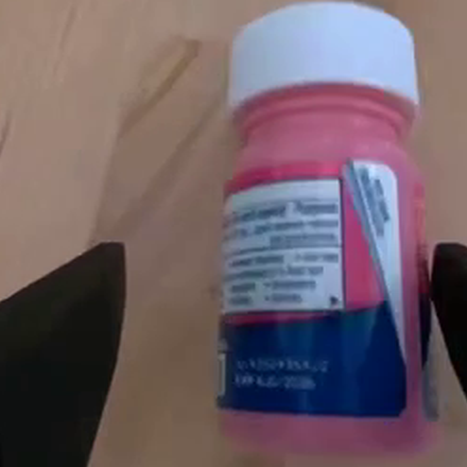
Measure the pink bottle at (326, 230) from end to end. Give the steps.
Real span ≈ 7.4 cm
Edge pixels: (326, 2), (326, 452)
Span in pixels = 452 - 2 = 450 px
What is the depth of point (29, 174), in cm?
14.9
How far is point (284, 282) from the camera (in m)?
0.095
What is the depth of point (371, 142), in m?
0.102
